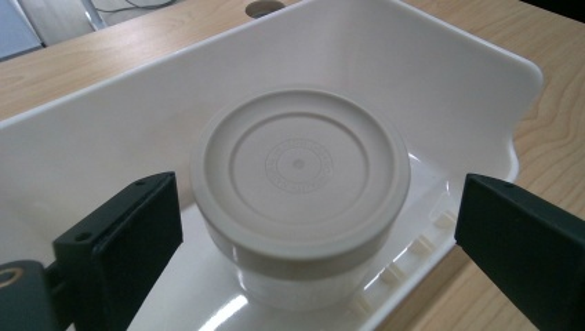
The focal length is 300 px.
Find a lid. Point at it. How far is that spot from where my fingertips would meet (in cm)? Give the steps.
Where the fingertips would meet: pixel (318, 185), depth ≈ 11.4 cm
Lid: pixel (301, 168), depth ≈ 11.1 cm
Ahead = object depth - fingertip depth = 11.1 - 11.4 = -0.3 cm
Right of the fingertips ≈ -0.6 cm
Down from the fingertips ≈ -0.6 cm
Total distance = √(ahead² + right² + down²) = √((-0.3)² + (-0.6)² + (-0.6)²) = 0.9 cm
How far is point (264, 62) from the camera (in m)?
0.180
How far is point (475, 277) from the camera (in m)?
0.169
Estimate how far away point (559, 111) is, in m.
0.250
